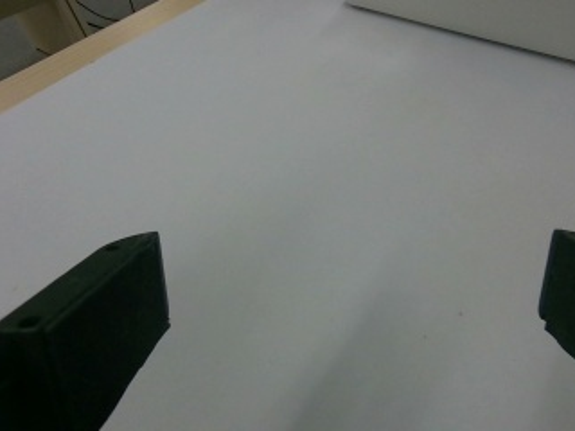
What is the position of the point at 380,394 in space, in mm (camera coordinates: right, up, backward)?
(38, -73, -156)

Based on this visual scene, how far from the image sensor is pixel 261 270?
7.92 inches

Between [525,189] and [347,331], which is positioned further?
[525,189]

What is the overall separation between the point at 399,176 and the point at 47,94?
0.948ft

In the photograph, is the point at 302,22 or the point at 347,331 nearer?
the point at 347,331

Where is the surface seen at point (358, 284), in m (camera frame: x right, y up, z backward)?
(0.035, -0.034, -0.188)

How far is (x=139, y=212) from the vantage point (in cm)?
23.7

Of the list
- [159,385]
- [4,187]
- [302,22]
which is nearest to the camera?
[159,385]

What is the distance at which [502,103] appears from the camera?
26.0cm

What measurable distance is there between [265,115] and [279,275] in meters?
0.133

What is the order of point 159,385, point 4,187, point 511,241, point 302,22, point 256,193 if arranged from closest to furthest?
point 159,385, point 511,241, point 256,193, point 4,187, point 302,22

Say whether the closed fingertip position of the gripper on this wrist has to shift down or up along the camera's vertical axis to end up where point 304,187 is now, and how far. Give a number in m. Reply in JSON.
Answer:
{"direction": "up", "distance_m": 0.024}

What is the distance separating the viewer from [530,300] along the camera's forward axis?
0.171 m

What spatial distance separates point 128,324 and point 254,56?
1.000ft

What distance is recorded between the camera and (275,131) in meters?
0.270

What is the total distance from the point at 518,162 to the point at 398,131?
0.251 ft

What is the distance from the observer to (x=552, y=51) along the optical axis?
275 millimetres

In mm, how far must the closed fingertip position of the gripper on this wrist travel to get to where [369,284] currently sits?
82

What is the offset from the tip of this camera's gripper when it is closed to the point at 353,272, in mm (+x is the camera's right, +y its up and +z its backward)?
(13, -21, -81)

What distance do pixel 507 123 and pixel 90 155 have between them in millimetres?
281

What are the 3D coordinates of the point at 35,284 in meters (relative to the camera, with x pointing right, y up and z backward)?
(-0.130, -0.036, -0.213)

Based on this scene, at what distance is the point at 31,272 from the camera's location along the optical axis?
21.8 centimetres

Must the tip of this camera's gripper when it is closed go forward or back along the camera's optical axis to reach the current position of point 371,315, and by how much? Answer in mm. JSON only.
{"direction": "forward", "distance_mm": 66}

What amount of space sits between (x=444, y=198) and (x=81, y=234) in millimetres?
207

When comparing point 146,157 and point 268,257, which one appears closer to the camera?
point 268,257

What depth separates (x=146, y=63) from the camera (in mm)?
348

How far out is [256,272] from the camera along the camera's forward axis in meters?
0.201
